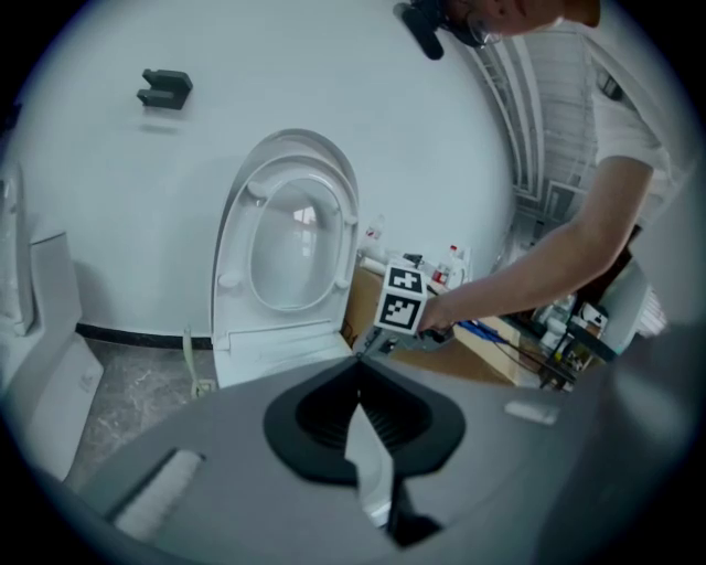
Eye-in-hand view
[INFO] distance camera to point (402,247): 1096 millimeters
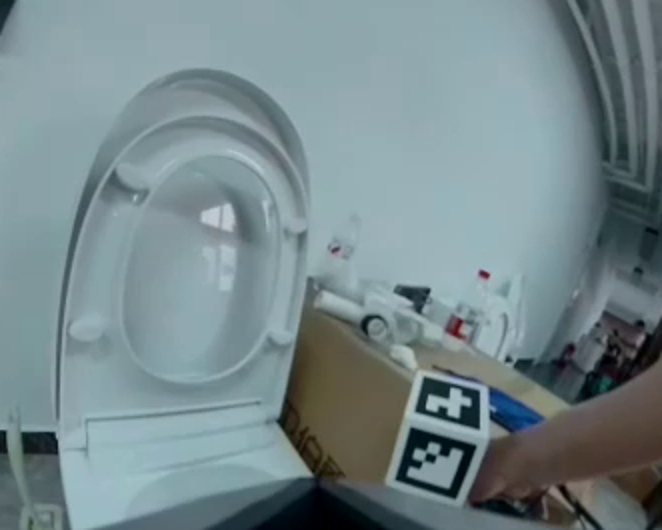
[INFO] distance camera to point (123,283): 320 millimeters
